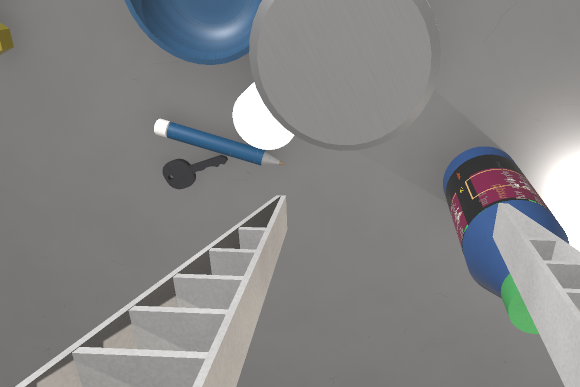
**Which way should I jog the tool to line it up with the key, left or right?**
left

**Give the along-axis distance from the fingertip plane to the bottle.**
77 mm

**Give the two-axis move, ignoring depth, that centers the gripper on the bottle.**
right by 49 mm, down by 39 mm

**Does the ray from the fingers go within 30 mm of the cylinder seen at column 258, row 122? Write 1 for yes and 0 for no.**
0

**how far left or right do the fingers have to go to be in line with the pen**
left by 108 mm

